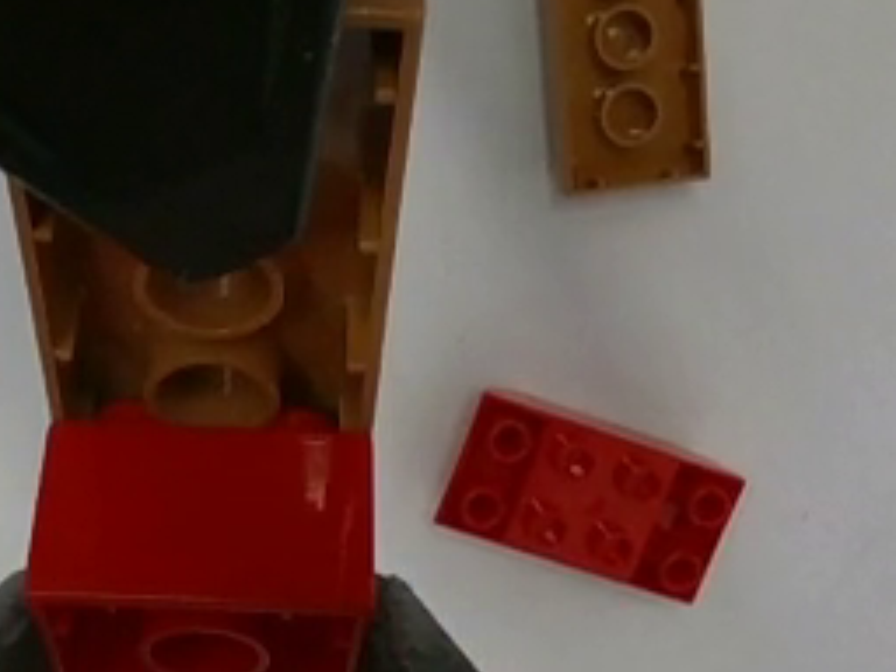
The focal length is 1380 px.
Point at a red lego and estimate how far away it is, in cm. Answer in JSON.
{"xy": [572, 491], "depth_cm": 30.4}
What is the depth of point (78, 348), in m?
0.13
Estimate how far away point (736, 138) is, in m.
0.30
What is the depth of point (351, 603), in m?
0.12
